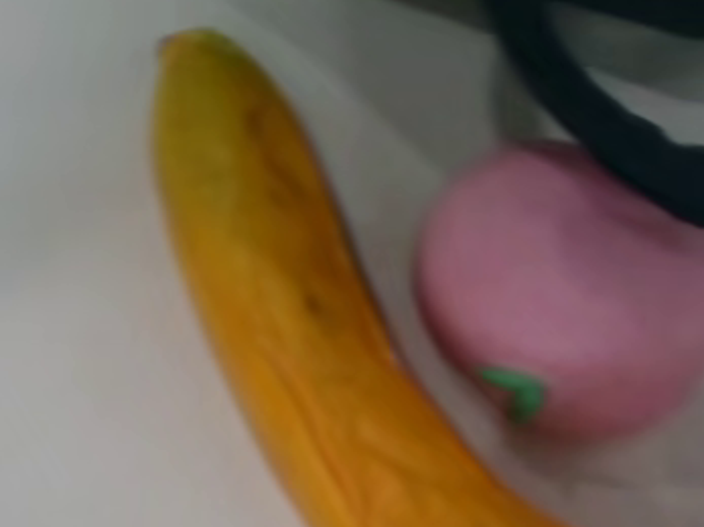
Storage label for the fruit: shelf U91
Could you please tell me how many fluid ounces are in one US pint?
16 fluid ounces
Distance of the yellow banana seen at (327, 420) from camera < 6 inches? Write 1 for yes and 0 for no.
0
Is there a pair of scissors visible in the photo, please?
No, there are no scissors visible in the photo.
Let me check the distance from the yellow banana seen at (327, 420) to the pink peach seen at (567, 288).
The estimated distance from the pink peach seen at (567, 288) to the yellow banana seen at (327, 420) is 2.5 inches.
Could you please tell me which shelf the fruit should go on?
Shelf U91
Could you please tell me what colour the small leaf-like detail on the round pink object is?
Green
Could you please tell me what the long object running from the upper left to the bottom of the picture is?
A banana
